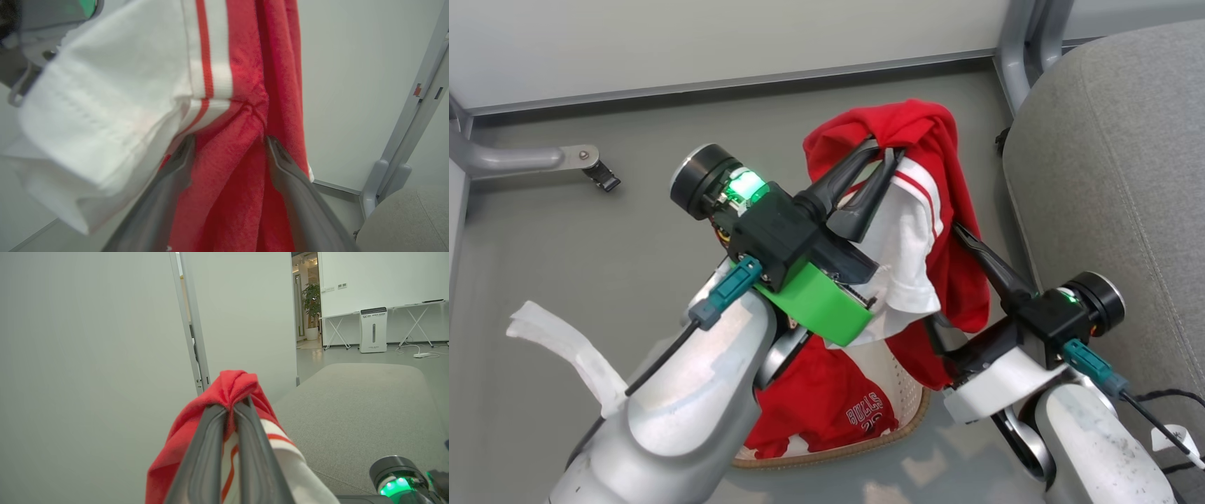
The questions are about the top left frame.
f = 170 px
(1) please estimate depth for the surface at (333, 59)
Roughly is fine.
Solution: Roughly 53 centimeters.
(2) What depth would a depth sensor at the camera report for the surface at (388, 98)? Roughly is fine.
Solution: Roughly 51 centimeters.
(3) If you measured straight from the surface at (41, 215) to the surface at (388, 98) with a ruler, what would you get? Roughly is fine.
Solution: Roughly 114 centimeters.
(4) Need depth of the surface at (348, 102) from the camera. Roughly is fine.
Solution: Roughly 56 centimeters.
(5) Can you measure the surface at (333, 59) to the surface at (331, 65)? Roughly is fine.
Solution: Roughly 2 centimeters.
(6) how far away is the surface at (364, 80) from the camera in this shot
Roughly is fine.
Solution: Roughly 52 centimeters.
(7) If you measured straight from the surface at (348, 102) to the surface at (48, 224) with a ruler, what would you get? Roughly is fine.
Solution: Roughly 107 centimeters.
